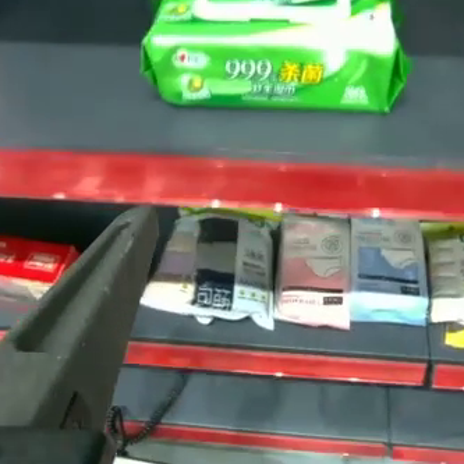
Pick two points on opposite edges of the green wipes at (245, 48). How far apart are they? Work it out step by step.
Physical size ~ 18.8 cm
Endpoints: (142, 48), (401, 48)
Size in the image = 401 - 142 = 259 px
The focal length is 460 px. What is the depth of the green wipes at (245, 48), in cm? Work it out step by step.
Depth = focal length * physical size / size in the image = 460 * 18.8 / 259 = 33.4 cm
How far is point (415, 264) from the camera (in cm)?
73.2
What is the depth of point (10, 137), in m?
0.361
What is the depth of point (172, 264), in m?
0.749
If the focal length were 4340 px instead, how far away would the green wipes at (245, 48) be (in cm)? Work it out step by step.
Depth = focal length * physical size / size in the image = 4340 * 18.8 / 259 = 315.0 cm
